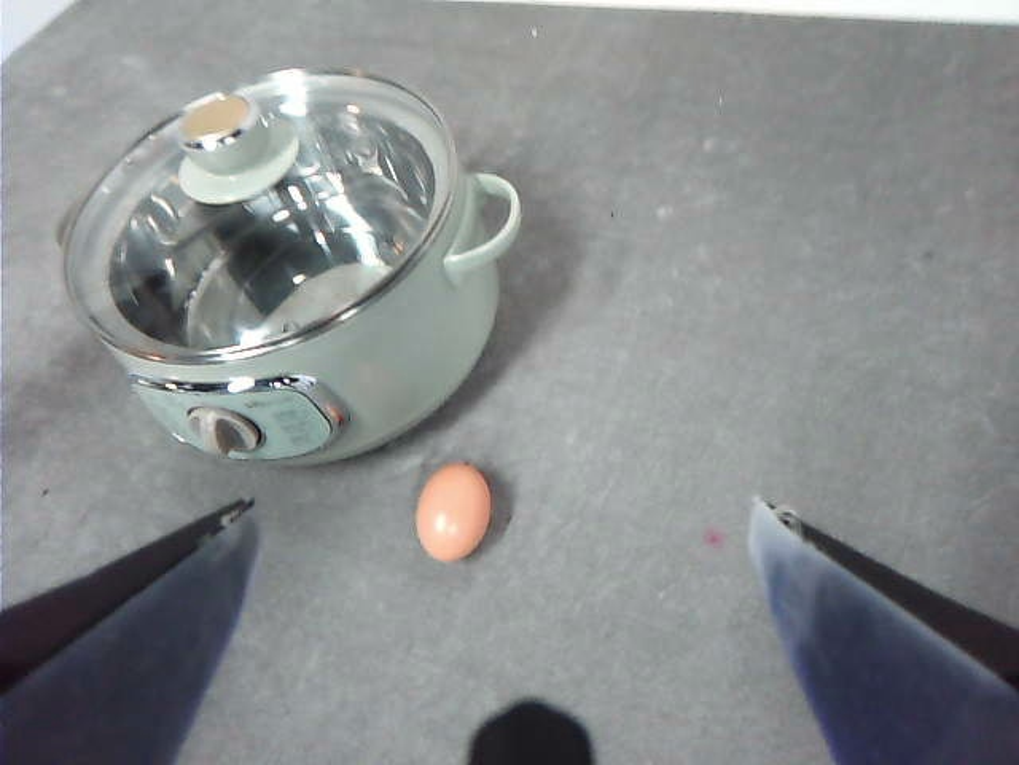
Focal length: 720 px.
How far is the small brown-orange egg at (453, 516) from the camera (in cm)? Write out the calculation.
Actual size ≈ 5.4 cm
Opposite edges: (453, 464), (453, 560)
Size in the image = 560 - 464 = 96 px
Depth = focal length · actual size / size in the image = 720 · 5.4 / 96 = 40.5 cm
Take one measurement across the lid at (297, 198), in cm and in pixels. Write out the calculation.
Actual size ≈ 23.3 cm
Opposite edges: (70, 293), (448, 136)
Size in the image = √((448 - 70)² + (293 - 136)²) = 409 px
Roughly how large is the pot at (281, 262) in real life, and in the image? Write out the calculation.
Actual size ≈ 23.9 cm
Opposite edges: (151, 410), (442, 120)
Size in the image = √((442 - 151)² + (410 - 120)²) = 411 px
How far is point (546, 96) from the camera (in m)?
0.647
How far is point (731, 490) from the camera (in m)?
0.421
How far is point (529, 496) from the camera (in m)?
0.441
